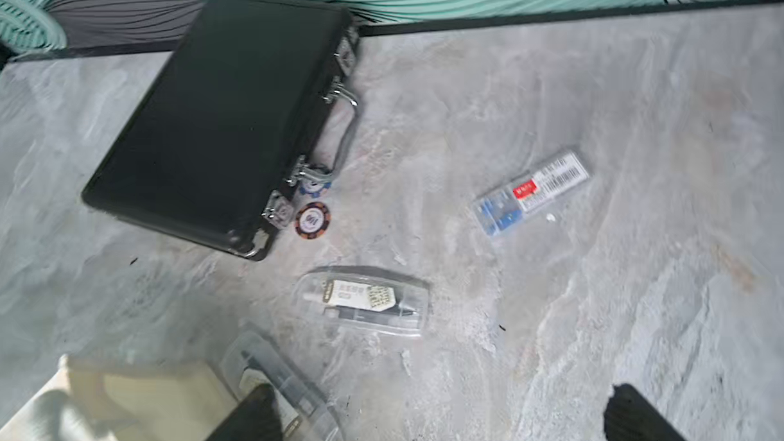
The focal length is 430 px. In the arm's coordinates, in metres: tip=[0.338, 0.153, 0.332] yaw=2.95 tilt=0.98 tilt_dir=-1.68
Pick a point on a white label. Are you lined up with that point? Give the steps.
White label: pixel (562, 174)
Where the gripper would land if lowered straight down: (479, 421)
Gap right in the image ≈ 0.099 m
Gap up in the image ≈ 0.217 m
Image right, in the arm's axes = (cos(yaw), sin(yaw)) = (cos(2.95), sin(2.95)) = (-0.982, 0.190)
Image up, in the arm's axes = (-sin(yaw), cos(yaw)) = (-0.190, -0.982)
Move = gap right × image right + gap up × image up = 0.099 × (-0.982, 0.190) + 0.217 × (-0.190, -0.982) = (-0.138, -0.194) m
Goal = tip + move = (0.338, 0.153) + (-0.138, -0.194) = (0.200, -0.041) m
Length of the move = √((-0.138)² + (-0.194)²) = 0.238 m
Lined up (within 0.02 m)? 0.238 ≥ 0.02, so no
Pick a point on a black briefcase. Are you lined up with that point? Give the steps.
Black briefcase: pixel (202, 169)
Where the gripper would land if lowered straight down: (479, 421)
Gap right in the image ≈ -0.278 m
Gap up in the image ≈ 0.214 m
Image right, in the arm's axes = (cos(yaw), sin(yaw)) = (cos(2.95), sin(2.95)) = (-0.982, 0.190)
Image up, in the arm's axes = (-sin(yaw), cos(yaw)) = (-0.190, -0.982)
Move = gap right × image right + gap up × image up = -0.278 × (-0.982, 0.190) + 0.214 × (-0.190, -0.982) = (0.232, -0.263) m
Goal = tip + move = (0.338, 0.153) + (0.232, -0.263) = (0.570, -0.110) m
Length of the move = √(0.232² + (-0.263)²) = 0.351 m
Lined up (within 0.02 m)? 0.351 ≥ 0.02, so no
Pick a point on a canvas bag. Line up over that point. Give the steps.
Canvas bag: pixel (160, 409)
Where the gripper would land if lowered straight down: (479, 421)
Gap right in the image ≈ -0.233 m
Gap up in the image ≈ 0.004 m
Image right, in the arm's axes = (cos(yaw), sin(yaw)) = (cos(2.95), sin(2.95)) = (-0.982, 0.190)
Image up, in the arm's axes = (-sin(yaw), cos(yaw)) = (-0.190, -0.982)
Move = gap right × image right + gap up × image up = -0.233 × (-0.982, 0.190) + 0.004 × (-0.190, -0.982) = (0.228, -0.048) m
Goal = tip + move = (0.338, 0.153) + (0.228, -0.048) = (0.566, 0.105) m
Length of the move = √(0.228² + (-0.048)²) = 0.233 m
Lined up to begin with (within 0.02 m)? 0.233 ≥ 0.02, so no
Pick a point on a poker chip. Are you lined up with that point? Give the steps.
Poker chip: pixel (314, 214)
Where the gripper would land if lowered straight down: (479, 421)
Gap right in the image ≈ -0.176 m
Gap up in the image ≈ 0.189 m
Image right, in the arm's axes = (cos(yaw), sin(yaw)) = (cos(2.95), sin(2.95)) = (-0.982, 0.190)
Image up, in the arm's axes = (-sin(yaw), cos(yaw)) = (-0.190, -0.982)
Move = gap right × image right + gap up × image up = -0.176 × (-0.982, 0.190) + 0.189 × (-0.190, -0.982) = (0.137, -0.219) m
Goal = tip + move = (0.338, 0.153) + (0.137, -0.219) = (0.475, -0.066) m
Length of the move = √(0.137² + (-0.219)²) = 0.258 m
Lined up (within 0.02 m)? 0.258 ≥ 0.02, so no
